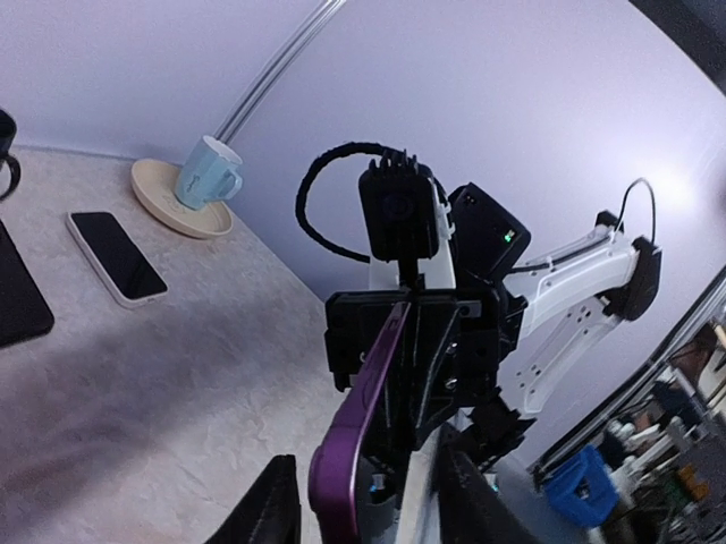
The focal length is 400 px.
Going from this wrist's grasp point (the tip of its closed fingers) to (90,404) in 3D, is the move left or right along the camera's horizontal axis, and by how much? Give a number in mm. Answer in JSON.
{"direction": "left", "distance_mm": 218}

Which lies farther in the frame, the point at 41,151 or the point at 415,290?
the point at 41,151

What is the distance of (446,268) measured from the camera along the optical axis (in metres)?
0.22

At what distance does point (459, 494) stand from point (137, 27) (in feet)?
2.18

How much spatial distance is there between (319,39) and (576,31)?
551 mm

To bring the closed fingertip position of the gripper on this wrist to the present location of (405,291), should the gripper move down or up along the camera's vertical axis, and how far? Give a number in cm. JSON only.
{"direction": "up", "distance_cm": 4.0}

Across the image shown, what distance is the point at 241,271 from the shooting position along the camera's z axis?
0.61m

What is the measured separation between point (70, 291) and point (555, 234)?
0.76 metres

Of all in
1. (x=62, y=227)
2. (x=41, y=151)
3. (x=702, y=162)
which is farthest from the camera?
(x=702, y=162)

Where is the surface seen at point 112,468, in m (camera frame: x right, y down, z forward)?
(-0.184, 0.143, 0.228)

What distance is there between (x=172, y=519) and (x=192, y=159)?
544mm

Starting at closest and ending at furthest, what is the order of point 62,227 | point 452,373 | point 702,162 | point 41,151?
1. point 452,373
2. point 62,227
3. point 41,151
4. point 702,162

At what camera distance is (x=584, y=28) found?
0.63m

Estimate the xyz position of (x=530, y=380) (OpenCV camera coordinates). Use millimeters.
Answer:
(242, 157, 537)

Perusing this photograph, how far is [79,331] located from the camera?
296mm

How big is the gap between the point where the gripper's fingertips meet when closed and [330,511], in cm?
2.7

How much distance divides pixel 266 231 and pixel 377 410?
0.80m

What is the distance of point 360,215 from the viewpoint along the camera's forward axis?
0.80m

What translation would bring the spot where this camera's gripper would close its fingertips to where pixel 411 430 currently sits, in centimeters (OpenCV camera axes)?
(1.7, 1.0, 5.2)

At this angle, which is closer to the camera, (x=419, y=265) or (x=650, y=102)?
(x=419, y=265)

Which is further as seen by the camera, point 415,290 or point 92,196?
point 92,196

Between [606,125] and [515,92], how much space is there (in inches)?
7.61

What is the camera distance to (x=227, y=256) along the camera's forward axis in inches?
24.28

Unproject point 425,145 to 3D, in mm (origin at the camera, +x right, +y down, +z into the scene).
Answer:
(120, -247, 748)

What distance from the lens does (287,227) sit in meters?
0.84

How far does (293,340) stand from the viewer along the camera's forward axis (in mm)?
566

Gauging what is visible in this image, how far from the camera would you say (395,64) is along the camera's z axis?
74.2 cm
